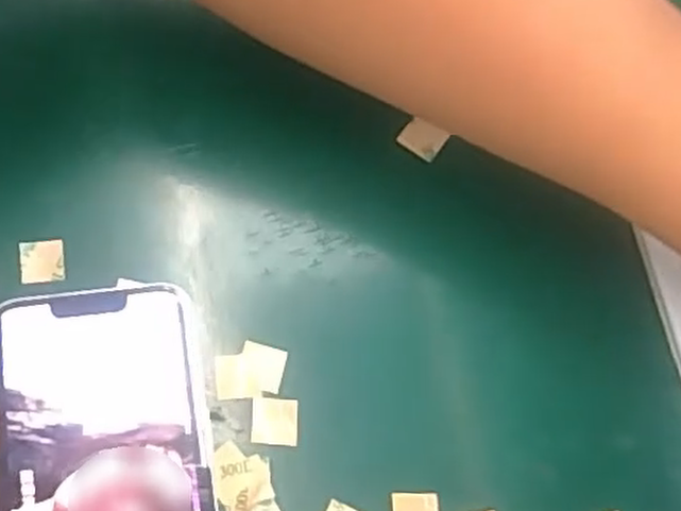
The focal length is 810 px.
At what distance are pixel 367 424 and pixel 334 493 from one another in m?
0.026

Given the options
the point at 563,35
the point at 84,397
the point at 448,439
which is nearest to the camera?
the point at 563,35

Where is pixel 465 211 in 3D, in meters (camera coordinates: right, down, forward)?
(0.045, -0.016, 0.314)

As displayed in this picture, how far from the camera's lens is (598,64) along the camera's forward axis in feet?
0.768

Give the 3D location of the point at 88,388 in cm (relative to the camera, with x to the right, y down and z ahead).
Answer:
(-8.3, 4.4, 25.6)

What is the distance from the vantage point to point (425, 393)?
0.290m

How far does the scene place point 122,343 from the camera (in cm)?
26.3

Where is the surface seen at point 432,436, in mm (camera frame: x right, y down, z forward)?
(30, 62, 285)

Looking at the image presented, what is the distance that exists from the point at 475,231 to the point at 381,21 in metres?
0.102

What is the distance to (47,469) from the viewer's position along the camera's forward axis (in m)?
0.247

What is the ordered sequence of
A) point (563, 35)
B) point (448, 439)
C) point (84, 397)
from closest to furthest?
1. point (563, 35)
2. point (84, 397)
3. point (448, 439)

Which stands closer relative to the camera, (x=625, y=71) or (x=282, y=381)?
(x=625, y=71)

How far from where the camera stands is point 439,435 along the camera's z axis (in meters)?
0.286

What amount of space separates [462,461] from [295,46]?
149 millimetres

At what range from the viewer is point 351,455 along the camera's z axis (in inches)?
10.87

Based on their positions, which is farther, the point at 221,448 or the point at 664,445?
the point at 664,445

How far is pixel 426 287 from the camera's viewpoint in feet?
0.996

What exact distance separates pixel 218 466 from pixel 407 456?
0.210 feet

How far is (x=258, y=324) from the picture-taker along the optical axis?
11.16 inches

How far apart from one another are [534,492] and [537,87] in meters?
0.134

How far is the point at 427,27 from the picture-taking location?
0.235 m

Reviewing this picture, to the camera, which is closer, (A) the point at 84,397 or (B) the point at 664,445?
(A) the point at 84,397

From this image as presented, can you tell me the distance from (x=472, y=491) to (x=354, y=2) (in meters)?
0.162
